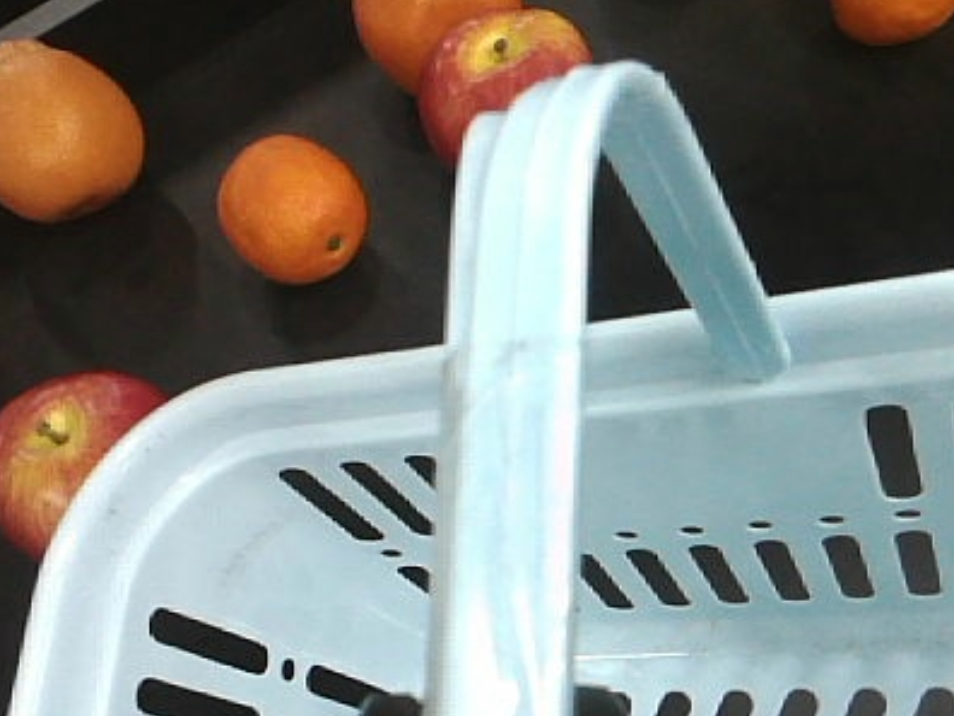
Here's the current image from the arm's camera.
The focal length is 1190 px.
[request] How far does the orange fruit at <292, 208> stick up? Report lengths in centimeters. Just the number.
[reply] 6.6
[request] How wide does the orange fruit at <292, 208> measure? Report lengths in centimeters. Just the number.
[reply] 7.4
